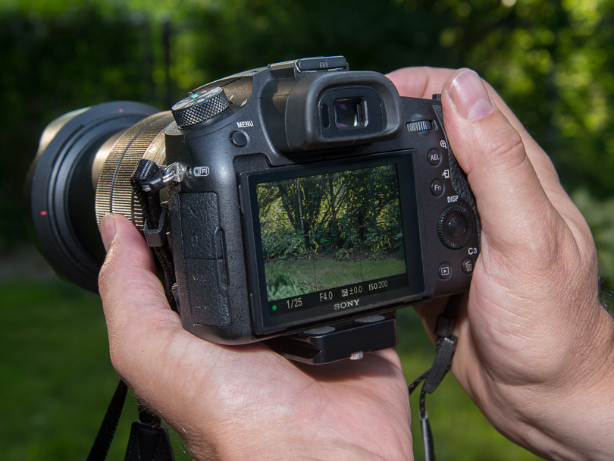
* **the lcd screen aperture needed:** 6 cm
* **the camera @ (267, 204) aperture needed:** 11 cm
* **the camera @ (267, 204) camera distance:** 35 cm
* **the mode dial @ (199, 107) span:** 2 cm
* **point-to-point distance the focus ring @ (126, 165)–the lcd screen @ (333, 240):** 11 cm
